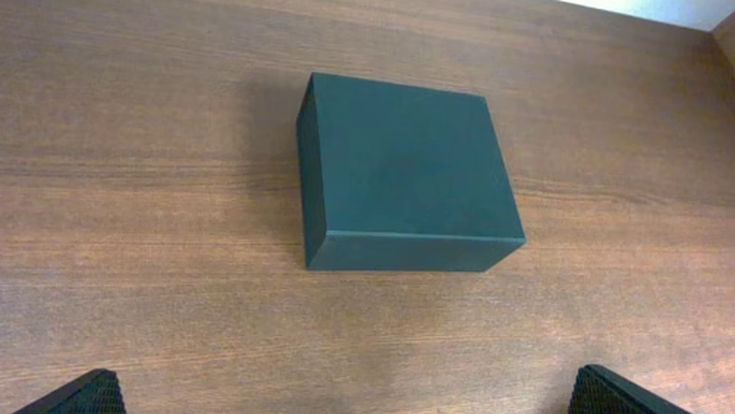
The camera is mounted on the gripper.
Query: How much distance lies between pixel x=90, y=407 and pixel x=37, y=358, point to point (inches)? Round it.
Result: 14 in.
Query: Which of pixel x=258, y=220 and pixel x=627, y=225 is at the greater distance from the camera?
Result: Pixel x=627, y=225.
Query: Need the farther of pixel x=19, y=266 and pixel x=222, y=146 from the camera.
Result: Pixel x=222, y=146.
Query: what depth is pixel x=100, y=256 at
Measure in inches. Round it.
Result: 16 in.
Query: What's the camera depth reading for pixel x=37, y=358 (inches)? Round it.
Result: 14 in.
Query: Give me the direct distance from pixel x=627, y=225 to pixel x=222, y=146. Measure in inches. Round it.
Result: 21 in.
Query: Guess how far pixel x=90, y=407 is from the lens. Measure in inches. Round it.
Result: 3 in.
